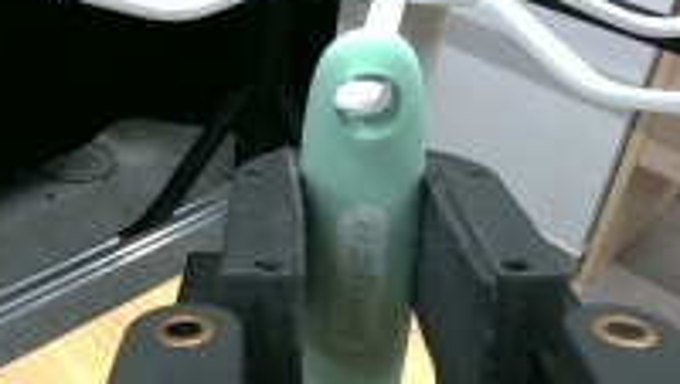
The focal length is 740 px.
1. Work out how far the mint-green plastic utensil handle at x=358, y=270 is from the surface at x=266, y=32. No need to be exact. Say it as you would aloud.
five feet
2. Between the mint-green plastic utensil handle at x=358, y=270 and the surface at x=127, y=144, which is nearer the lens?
the mint-green plastic utensil handle at x=358, y=270
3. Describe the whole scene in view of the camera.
A mint-green handle with a hole near its rounded end sits between the two dark jaws of a gripper. Behind it are curved white bars, a grey carpeted floor, a metal rail and some light wood surfaces.
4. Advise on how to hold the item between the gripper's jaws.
Grip its flat sides firmly but gently.
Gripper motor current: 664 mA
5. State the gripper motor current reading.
The gripper motor current is 664 mA.
